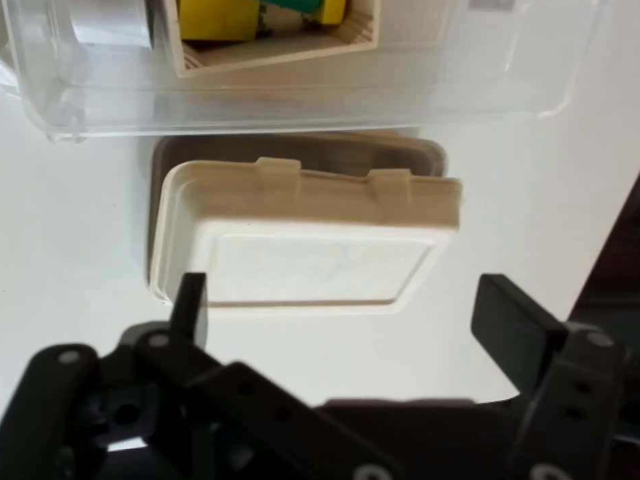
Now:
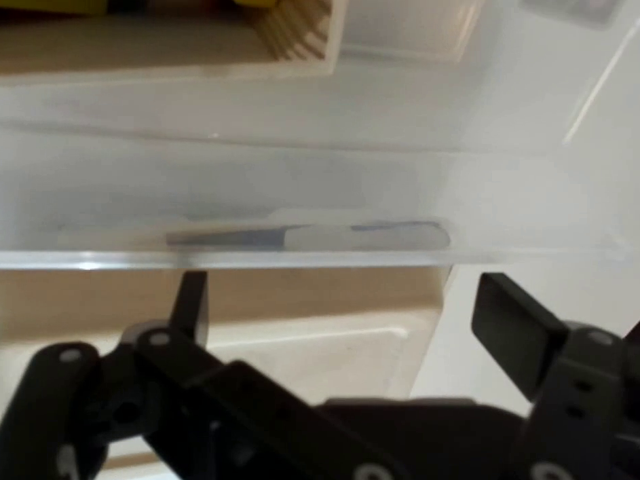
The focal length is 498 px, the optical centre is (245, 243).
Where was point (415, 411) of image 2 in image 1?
on the gripper
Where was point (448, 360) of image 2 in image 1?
[474, 264]
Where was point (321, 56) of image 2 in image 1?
[370, 40]
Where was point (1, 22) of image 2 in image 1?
[210, 48]
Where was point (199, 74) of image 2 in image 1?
[316, 54]
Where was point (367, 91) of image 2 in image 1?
[391, 67]
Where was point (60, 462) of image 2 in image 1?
on the gripper
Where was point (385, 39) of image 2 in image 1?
[397, 36]
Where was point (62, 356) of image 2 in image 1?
on the gripper
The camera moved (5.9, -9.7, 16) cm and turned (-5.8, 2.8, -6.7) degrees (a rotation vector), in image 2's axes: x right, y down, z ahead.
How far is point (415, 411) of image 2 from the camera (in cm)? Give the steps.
Same point in image 1: it moves with the camera, so can't triangulate
Estimated depth ≈ 9.5 cm
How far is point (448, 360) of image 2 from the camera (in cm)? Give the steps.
Same point in image 1: (474, 264)
Lens distortion: small
With the camera's turn undone = (474, 264) rotated by (5.8, -2.8, 6.7) degrees = (444, 238)
Parallax in y = 238 - 360 = -122 px
Pixels from centre = 238 - 243 = -5 px
Depth = (focal length × move down - pixels from centre × move ahead) / parallax = (498 × (-9.7) - (-5) × 16) / (-122) = (-4830.6 - (-80)) / (-122) = -4750.6 / (-122) = 38.9 cm
